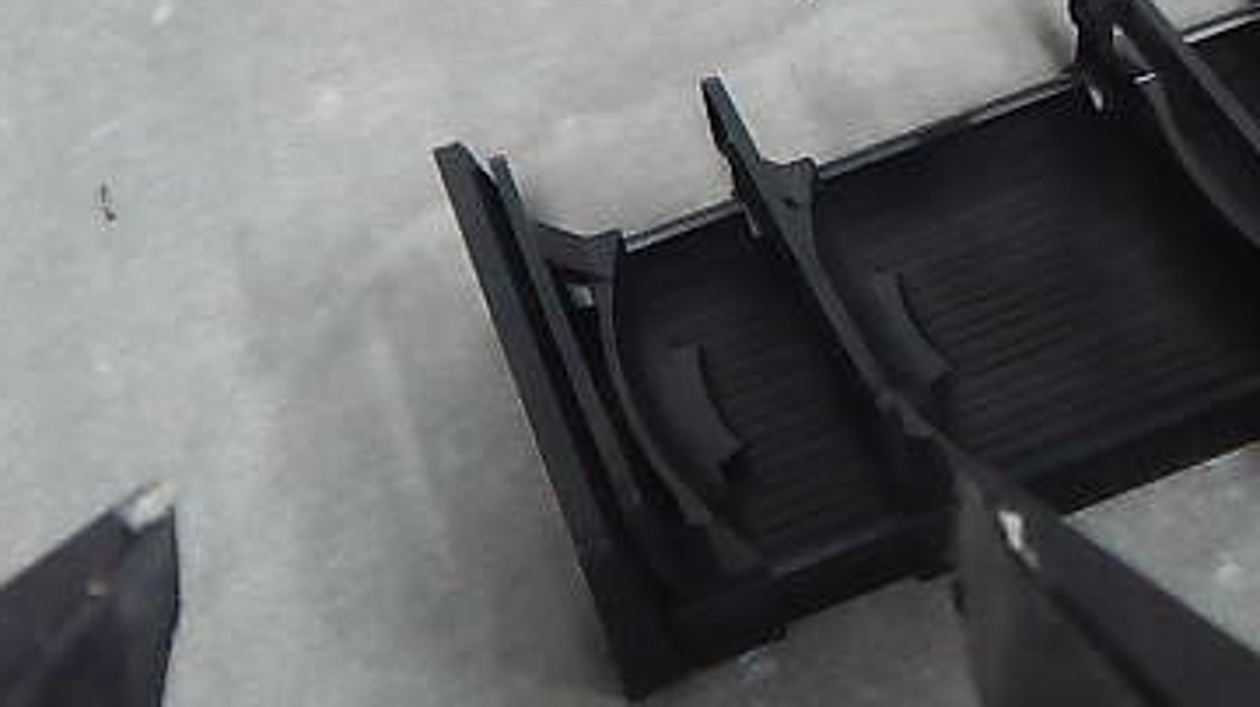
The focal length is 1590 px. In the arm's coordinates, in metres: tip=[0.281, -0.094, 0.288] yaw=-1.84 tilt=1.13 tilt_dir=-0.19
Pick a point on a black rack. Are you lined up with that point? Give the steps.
Black rack: at (1174, 253)
Going straight down, the gripper lands: below the image
Offset right in the image: about 0.120 m
Offset up in the image: about 0.212 m
Image right, in the arm's axes = (cos(yaw), sin(yaw)) = (cos(-1.84), sin(-1.84)) = (-0.266, -0.964)
Image up, in the arm's axes = (-sin(yaw), cos(yaw)) = (0.964, -0.266)
Move = offset right * image right + offset up * image up = 0.120 * (-0.266, -0.964) + 0.212 * (0.964, -0.266) = (0.172, -0.172) m
New position = tip + move = (0.281, -0.094) + (0.172, -0.172) = (0.453, -0.266) m
Length of the move = sqrt(0.172^2 + (-0.172)^2) = 0.243 m
Lined up (within 0.02 m)? 0.243 >= 0.02, so no
